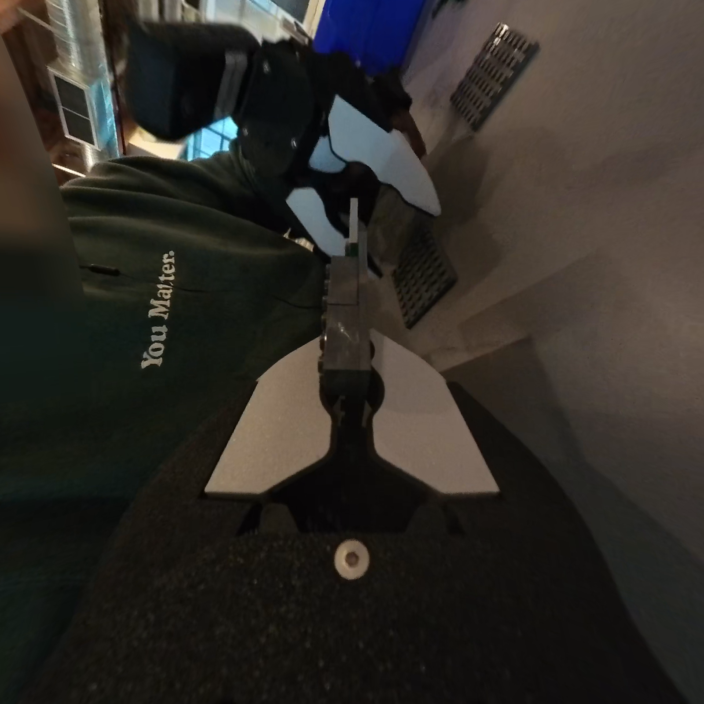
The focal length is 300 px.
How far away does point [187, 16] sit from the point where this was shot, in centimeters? 404.9 centimeters.
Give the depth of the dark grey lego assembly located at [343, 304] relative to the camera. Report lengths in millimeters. 95 millimeters.
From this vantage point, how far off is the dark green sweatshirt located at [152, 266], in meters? 0.283 meters.
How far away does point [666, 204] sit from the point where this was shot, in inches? 3.8 inches.
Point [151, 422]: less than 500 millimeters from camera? Yes.
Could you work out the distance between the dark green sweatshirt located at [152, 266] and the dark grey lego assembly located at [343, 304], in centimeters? 27.3 centimeters.
